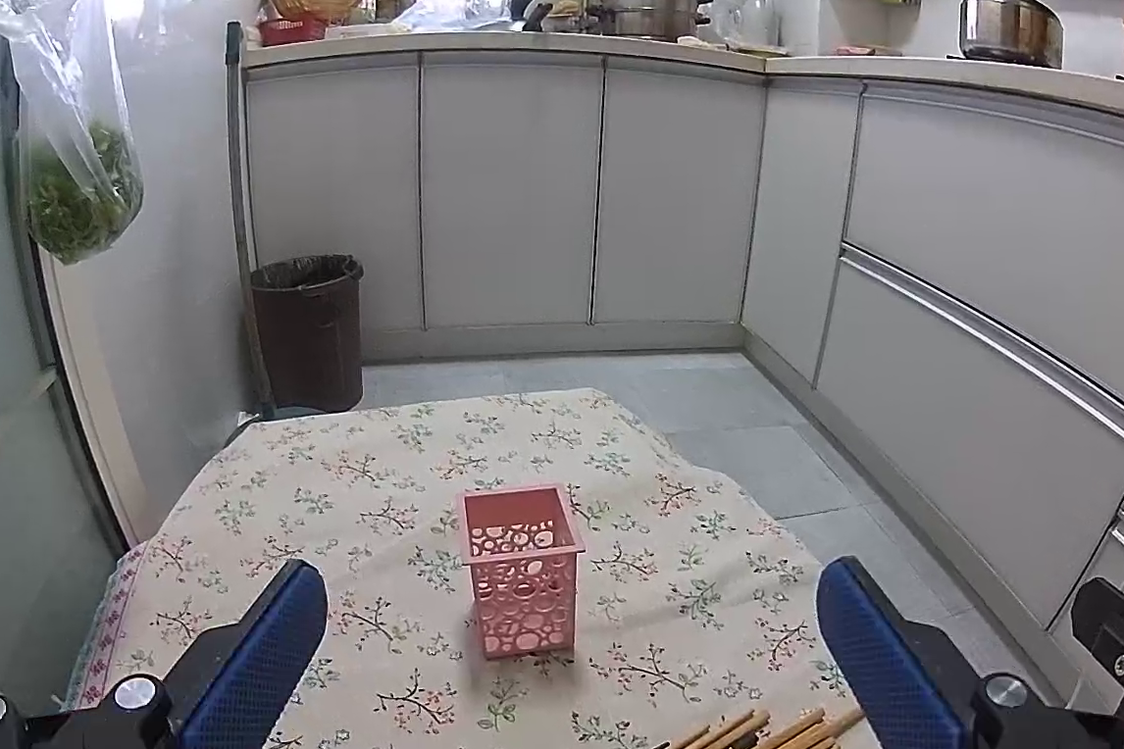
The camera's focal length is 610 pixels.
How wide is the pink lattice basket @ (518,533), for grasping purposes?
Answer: 69 mm wide.
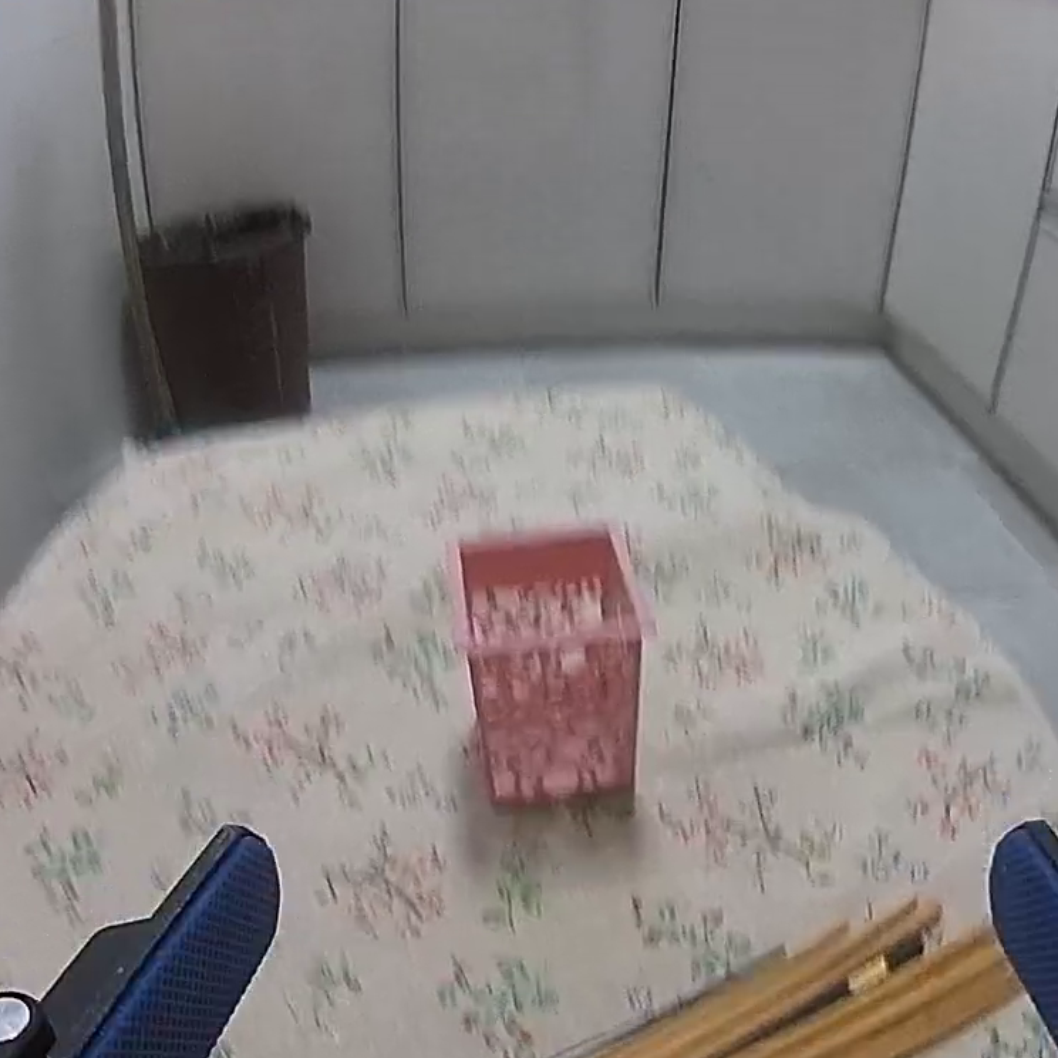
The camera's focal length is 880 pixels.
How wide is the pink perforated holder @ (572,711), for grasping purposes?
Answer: 67 mm wide.
